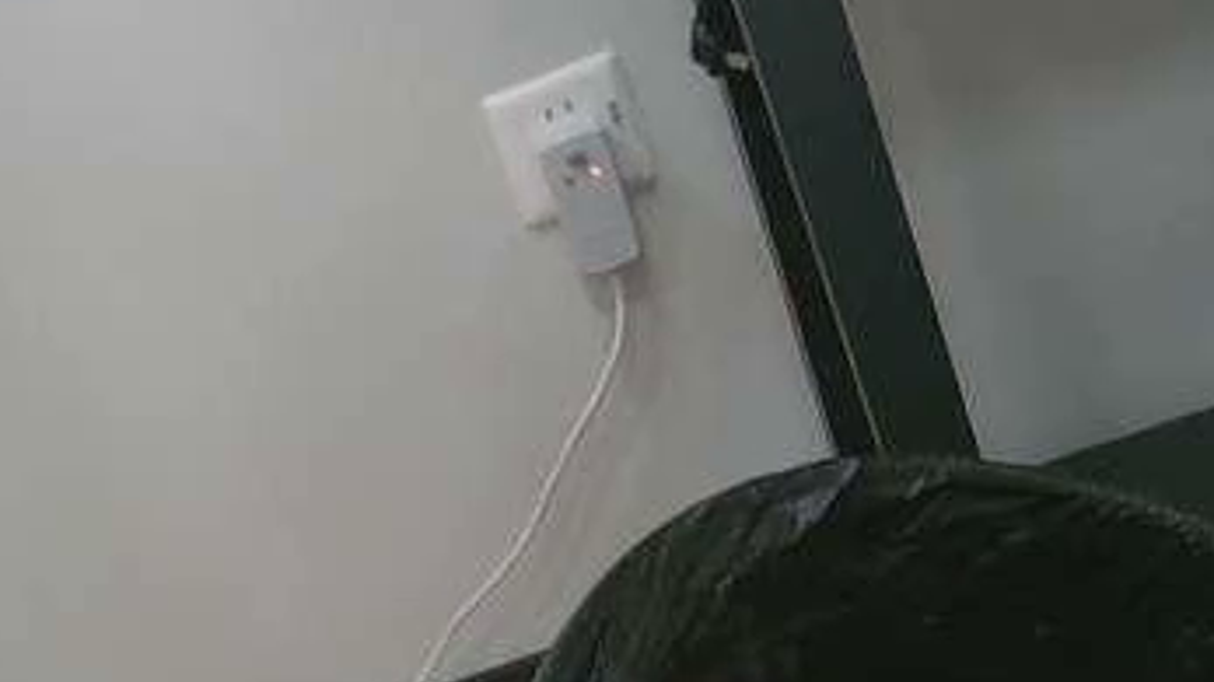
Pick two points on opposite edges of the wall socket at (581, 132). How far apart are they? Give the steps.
Actual span ≈ 8.5 cm
Edge pixels: (503, 163), (634, 113)
Span in pixels = √((634 − 503)² + (163 − 113)²) = 140 px
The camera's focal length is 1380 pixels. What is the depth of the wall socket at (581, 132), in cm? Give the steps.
Depth = focal length × actual span ÷ span in pixels = 1380 × 8.5 ÷ 140 = 83.8 cm
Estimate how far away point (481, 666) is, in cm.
100.1
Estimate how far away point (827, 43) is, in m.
0.575
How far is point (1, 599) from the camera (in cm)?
97.2
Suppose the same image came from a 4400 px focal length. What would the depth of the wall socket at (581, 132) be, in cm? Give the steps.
Depth = focal length × actual span ÷ span in pixels = 4400 × 8.5 ÷ 140 = 267.1 cm
